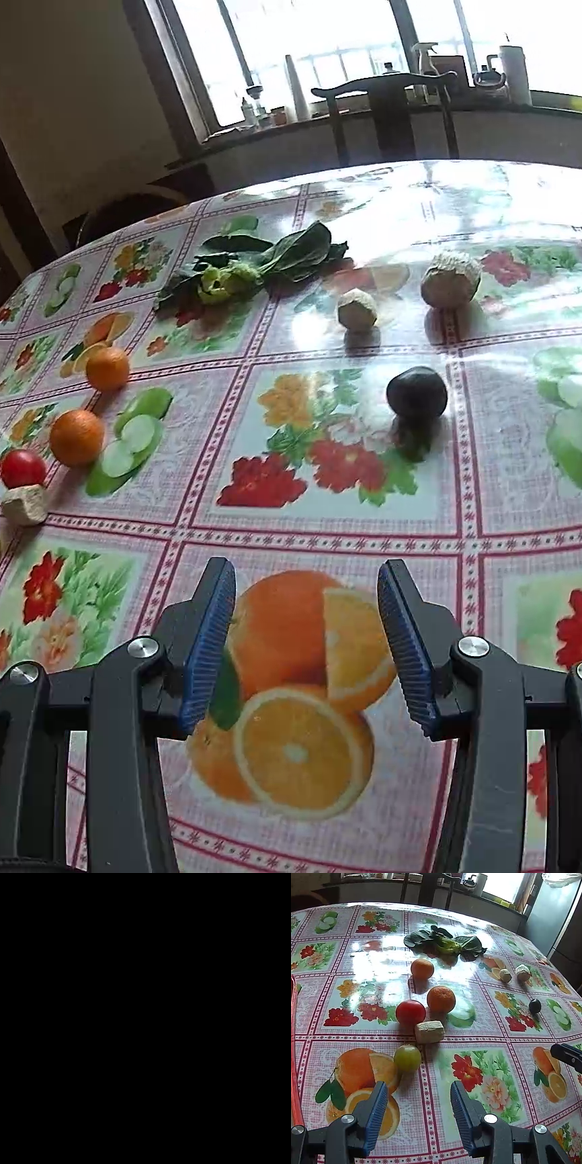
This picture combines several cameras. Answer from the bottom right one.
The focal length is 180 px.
Tell me the width of the green fruit located at 407,1057 in the real world. No need to be exact. Tell me briefly.

1 inch wide.

The green fruit located at 407,1057 and the red tomato located at 411,1012: which is further from the camera? Tell me briefly.

The red tomato, I'd say.

